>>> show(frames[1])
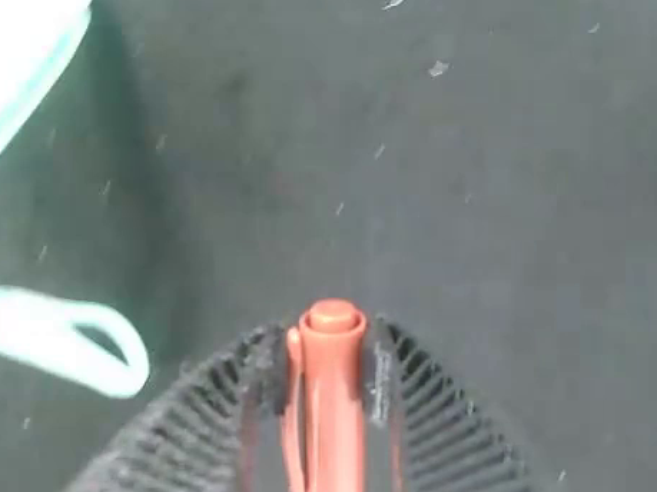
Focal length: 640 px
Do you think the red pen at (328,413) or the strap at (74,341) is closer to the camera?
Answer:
red pen
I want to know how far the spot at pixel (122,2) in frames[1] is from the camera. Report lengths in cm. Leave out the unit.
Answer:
26.3
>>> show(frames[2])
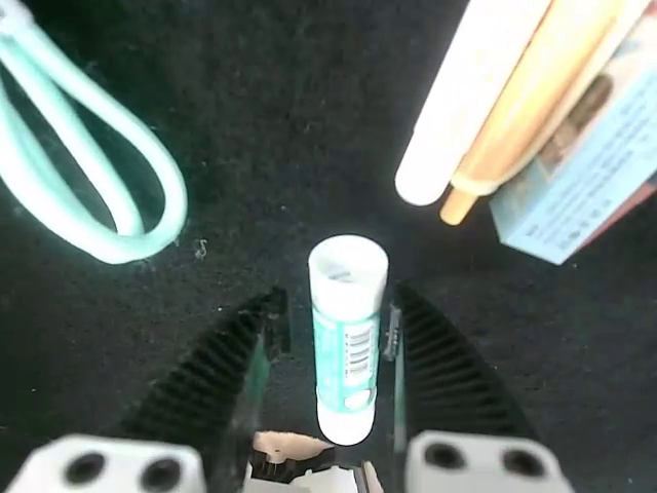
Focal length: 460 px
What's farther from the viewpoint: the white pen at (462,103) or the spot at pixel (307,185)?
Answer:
spot at pixel (307,185)
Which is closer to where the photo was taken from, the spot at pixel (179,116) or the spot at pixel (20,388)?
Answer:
spot at pixel (179,116)
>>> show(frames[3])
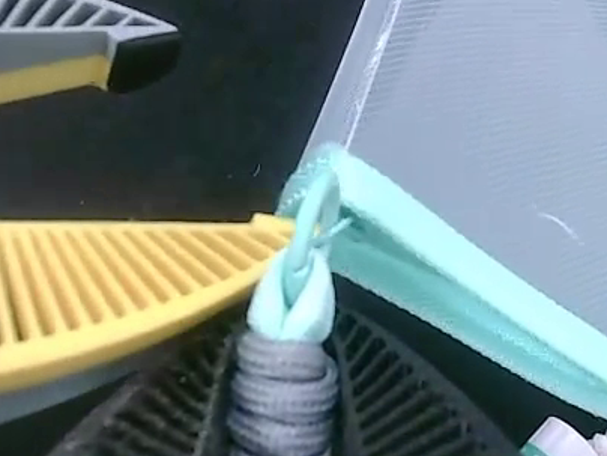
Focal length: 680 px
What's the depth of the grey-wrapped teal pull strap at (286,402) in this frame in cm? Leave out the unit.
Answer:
10.8
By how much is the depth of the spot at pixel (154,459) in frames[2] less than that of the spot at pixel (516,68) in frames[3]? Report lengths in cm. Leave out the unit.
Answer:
17.6
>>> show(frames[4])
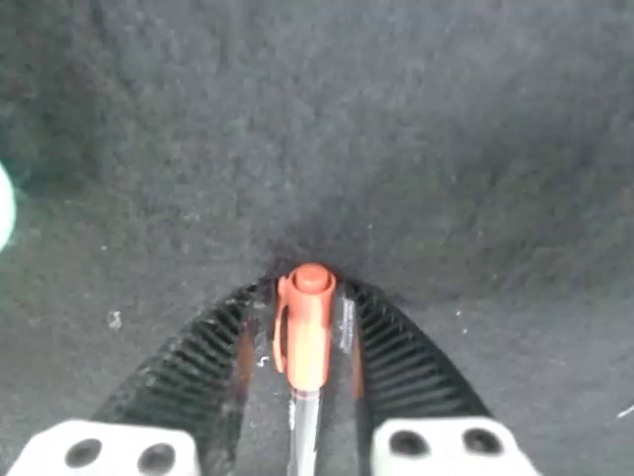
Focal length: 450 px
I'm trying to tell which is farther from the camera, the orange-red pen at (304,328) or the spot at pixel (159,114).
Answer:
orange-red pen at (304,328)
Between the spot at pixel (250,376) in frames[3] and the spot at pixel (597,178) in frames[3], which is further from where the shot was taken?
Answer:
spot at pixel (597,178) in frames[3]
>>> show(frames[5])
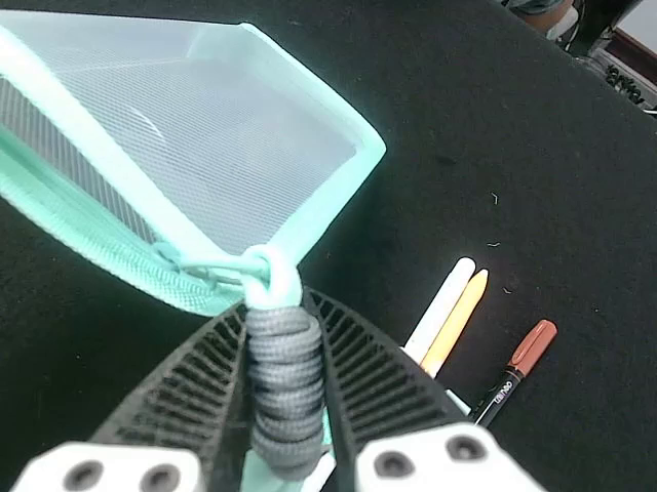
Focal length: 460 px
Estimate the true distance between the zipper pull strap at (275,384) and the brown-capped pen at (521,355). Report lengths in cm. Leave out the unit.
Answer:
20.8
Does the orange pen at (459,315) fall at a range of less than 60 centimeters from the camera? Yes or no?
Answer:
yes
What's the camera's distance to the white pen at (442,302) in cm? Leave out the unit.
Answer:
27.5
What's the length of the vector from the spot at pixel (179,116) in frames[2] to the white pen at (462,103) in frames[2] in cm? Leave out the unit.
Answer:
6.6
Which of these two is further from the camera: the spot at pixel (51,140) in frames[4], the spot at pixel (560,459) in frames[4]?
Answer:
spot at pixel (560,459) in frames[4]
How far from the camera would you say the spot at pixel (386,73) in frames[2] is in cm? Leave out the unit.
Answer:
10.3
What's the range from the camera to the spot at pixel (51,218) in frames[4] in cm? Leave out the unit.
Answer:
11.4
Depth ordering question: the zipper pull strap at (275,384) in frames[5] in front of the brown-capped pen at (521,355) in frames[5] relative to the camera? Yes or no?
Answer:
yes
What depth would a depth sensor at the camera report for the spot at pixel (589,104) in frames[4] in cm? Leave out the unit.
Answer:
8.6
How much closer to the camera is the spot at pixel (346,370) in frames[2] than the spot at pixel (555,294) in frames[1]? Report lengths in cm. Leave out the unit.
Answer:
11.3
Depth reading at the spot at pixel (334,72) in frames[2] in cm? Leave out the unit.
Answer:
10.4
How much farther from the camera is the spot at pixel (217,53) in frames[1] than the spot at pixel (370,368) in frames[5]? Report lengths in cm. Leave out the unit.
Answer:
16.3
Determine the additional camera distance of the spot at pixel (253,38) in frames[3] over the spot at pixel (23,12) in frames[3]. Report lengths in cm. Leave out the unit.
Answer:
8.3
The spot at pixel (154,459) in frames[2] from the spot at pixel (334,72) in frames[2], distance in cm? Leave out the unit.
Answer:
8.4
